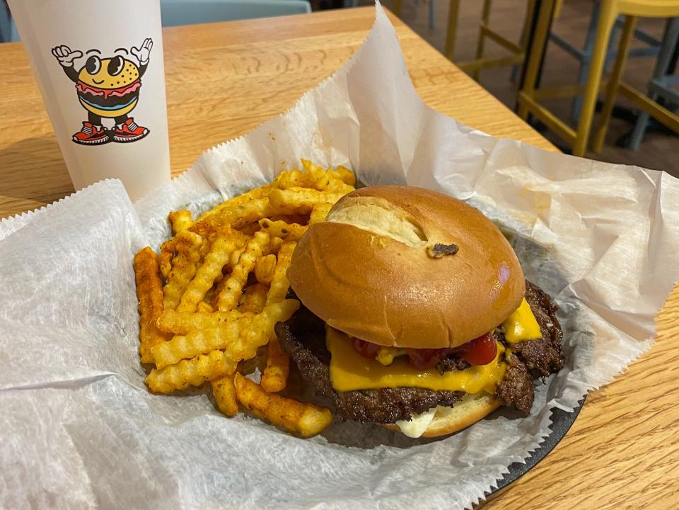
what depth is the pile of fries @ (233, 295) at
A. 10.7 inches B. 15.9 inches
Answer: B.
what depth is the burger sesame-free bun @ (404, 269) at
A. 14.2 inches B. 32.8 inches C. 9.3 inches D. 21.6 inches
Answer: A.
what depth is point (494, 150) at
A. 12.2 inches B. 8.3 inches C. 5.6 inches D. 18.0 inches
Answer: D.
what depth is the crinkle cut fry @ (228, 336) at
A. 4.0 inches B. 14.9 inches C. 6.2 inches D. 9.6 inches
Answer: B.
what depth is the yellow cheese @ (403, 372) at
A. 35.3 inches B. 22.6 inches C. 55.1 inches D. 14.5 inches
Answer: D.
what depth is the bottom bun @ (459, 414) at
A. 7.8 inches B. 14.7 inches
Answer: B.
